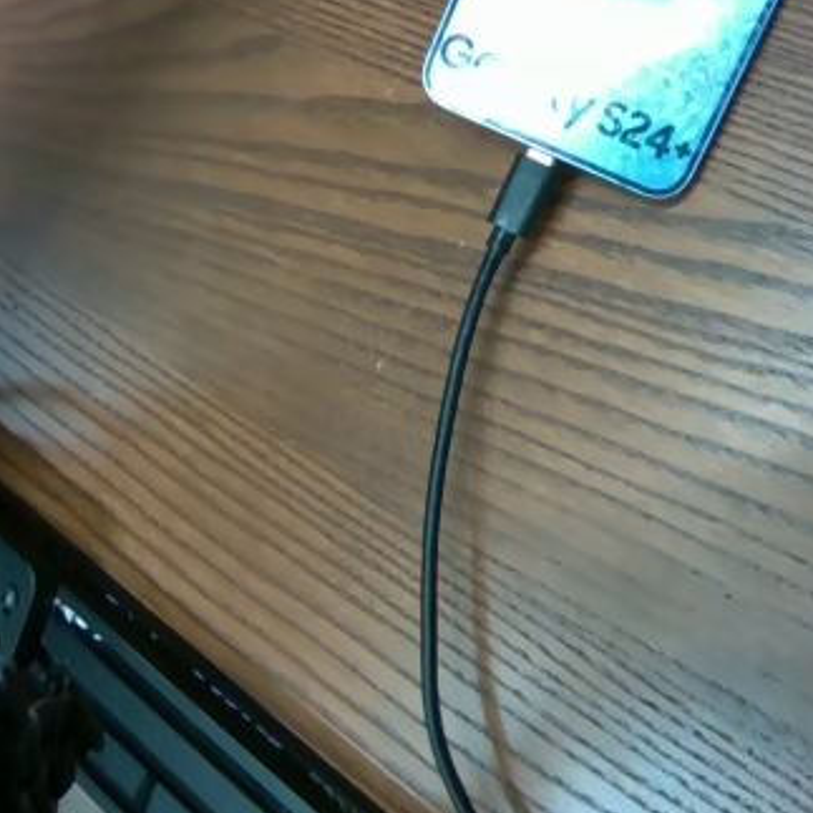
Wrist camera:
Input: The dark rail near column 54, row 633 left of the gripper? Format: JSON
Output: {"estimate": true}
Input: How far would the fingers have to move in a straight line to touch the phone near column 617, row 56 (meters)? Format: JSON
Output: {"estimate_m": 0.181}
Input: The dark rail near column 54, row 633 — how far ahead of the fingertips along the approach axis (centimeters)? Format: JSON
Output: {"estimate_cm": 16.0}
